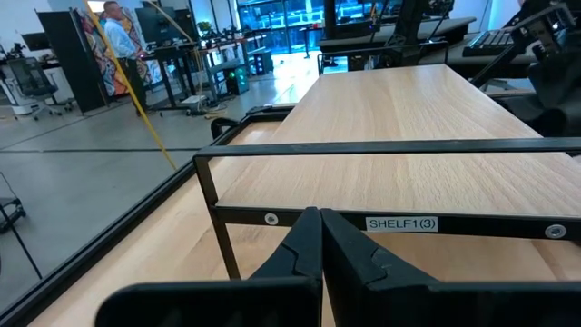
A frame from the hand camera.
I'm teleoperating. How do I nudge the gripper in its own frame to get to the black metal bar near x=455, y=223? Use m. Return JSON. Count right and up and forward as positive. Answer: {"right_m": 0.067, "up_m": -0.017, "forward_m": 0.025}
